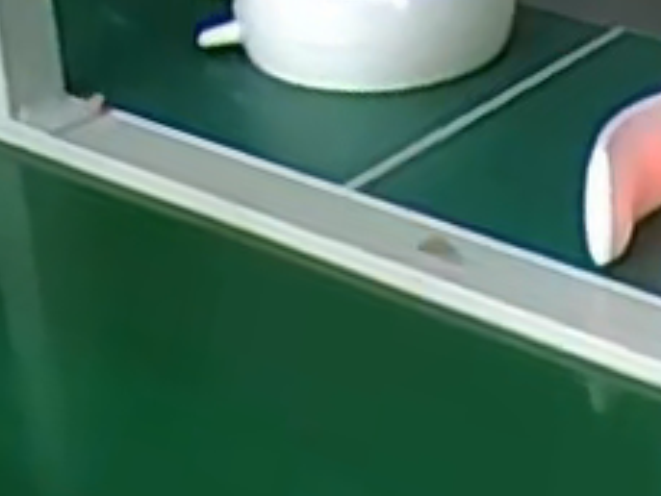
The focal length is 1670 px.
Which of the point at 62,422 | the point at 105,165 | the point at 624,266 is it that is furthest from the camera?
the point at 62,422

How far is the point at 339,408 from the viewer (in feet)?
3.326

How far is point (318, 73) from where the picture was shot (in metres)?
0.916

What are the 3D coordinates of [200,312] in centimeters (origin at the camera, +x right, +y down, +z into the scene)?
(-7.6, 3.8, 99.9)

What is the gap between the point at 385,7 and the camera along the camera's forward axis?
2.936ft

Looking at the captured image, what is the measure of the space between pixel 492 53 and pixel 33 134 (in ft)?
0.838

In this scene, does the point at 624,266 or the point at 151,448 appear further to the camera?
the point at 151,448

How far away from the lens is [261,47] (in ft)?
3.039

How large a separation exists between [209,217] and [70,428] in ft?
0.685

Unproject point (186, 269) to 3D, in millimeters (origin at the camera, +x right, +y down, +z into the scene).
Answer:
(-84, 12, 988)

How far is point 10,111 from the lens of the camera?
0.884 m

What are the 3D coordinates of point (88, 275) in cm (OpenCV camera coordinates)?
(-13.5, 1.5, 95.4)

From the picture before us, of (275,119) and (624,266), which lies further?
(275,119)

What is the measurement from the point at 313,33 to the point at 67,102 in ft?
0.443

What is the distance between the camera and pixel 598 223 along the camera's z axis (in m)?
0.697

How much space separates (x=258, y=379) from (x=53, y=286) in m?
0.145

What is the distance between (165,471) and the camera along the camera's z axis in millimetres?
1010

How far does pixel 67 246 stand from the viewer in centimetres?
93.7

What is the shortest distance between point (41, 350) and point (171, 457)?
108 millimetres

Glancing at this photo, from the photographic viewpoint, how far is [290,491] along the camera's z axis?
3.370 ft

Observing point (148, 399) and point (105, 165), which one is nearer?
point (105, 165)

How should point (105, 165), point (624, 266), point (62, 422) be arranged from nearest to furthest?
point (624, 266), point (105, 165), point (62, 422)

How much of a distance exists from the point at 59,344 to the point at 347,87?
219mm
